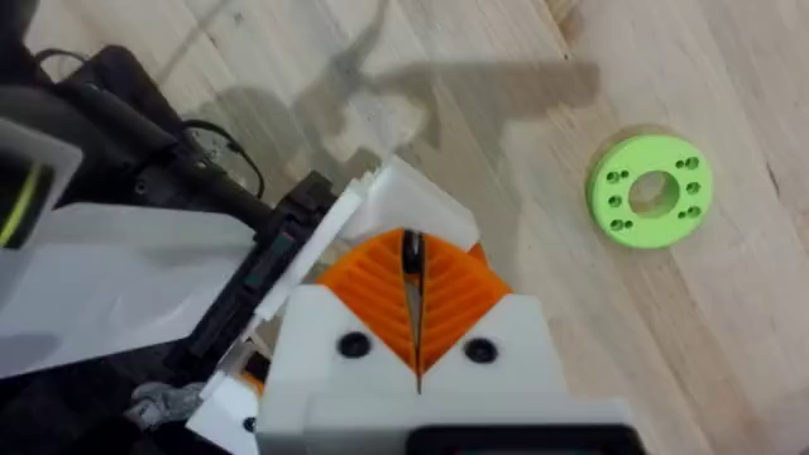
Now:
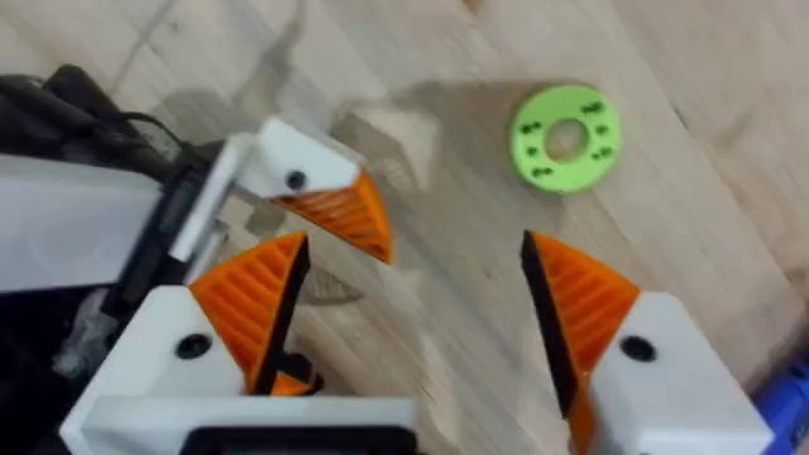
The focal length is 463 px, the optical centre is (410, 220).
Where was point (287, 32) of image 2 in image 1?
[363, 37]
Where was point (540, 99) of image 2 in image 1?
[632, 146]
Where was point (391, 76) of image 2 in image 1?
[471, 101]
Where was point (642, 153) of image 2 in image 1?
[727, 215]
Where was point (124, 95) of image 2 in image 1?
[174, 86]
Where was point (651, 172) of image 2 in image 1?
[733, 236]
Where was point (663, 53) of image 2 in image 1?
[768, 113]
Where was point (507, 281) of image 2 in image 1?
[561, 330]
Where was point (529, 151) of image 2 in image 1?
[610, 199]
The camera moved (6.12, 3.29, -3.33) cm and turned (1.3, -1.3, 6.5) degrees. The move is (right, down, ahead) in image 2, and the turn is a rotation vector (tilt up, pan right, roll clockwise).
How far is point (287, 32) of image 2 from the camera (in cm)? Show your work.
Same point in image 1: (363, 37)
Lens distortion: small
Corrected for the turn = (363, 37) rotated by (-1.3, 1.3, -6.5) degrees = (354, 55)
Shift in x = 354 - 287 = 67 px
Pixels from centre = 354 - 410 = -56 px
Depth = (focal length * move right - pixels from centre * move ahead) / shift = (463 * 6.12 - (-56) * (-3.33)) / 67 = (2833.56 - 186.48) / 67 = 2647.08 / 67 = 39.5 cm
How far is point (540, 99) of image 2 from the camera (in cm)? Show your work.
Same point in image 1: (632, 146)
Lens distortion: small
Corrected for the turn = (632, 146) rotated by (-1.3, 1.3, -6.5) degrees = (635, 131)
Shift in x = 635 - 540 = 95 px
Pixels from centre = 635 - 410 = 225 px
Depth = (focal length * move right - pixels from centre * move ahead) / shift = (463 * 6.12 - 225 * (-3.33)) / 95 = (2833.56 - (-749.25)) / 95 = 3582.81 / 95 = 37.7 cm
